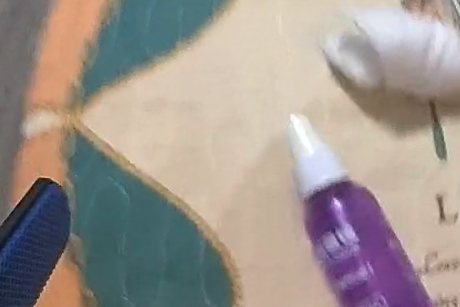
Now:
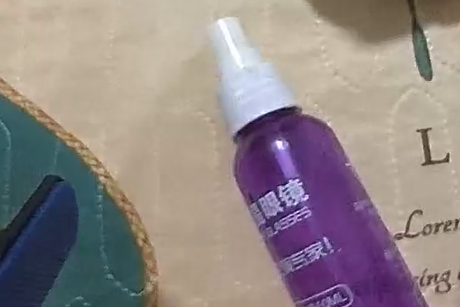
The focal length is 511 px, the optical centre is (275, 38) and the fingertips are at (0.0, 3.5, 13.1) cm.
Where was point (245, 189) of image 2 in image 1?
[311, 237]
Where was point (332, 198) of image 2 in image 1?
[374, 241]
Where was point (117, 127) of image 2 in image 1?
[216, 192]
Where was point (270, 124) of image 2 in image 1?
[329, 190]
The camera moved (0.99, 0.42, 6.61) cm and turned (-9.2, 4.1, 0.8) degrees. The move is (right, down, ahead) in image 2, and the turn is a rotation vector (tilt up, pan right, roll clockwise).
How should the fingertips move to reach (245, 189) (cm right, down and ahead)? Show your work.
In image 1: (311, 237)
Lens distortion: too large to triangulate
Depth: about 13.7 cm
Right of the camera: about -0.8 cm
Down from the camera: about 4.2 cm
From the fingertips = (right, down, depth) - fingertips = (-0.8, 4.2, 13.7) - (0.0, 3.5, 13.1) = (-0.8, 0.7, 0.6) cm
Would closing now pinch that exact spot? yes
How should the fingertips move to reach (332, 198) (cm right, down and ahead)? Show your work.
In image 1: (374, 241)
Lens distortion: too large to triangulate
Depth: about 12.4 cm
Right of the camera = (x - centre x) * depth / focal length = (332 - 275) * 12.4 / 511 = 1.4 cm
Down from the camera = (y - centre y) * depth / focal length = (198 - 38) * 12.4 / 511 = 3.9 cm
From the fingertips = (right, down, depth) - fingertips = (1.4, 3.9, 12.4) - (0.0, 3.5, 13.1) = (1.4, 0.4, -0.7) cm
Would closing now pinch that exact spot? yes
